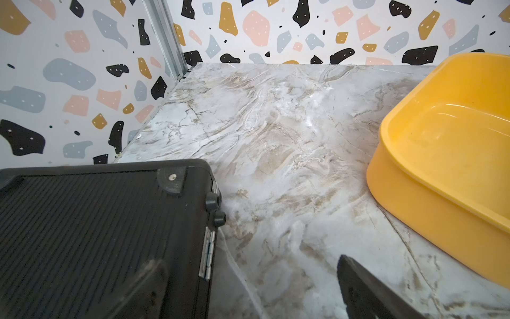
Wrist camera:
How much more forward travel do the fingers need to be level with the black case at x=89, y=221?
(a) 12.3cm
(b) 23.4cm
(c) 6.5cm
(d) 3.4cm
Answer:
d
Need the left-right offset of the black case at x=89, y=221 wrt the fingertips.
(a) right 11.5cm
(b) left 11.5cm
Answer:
b
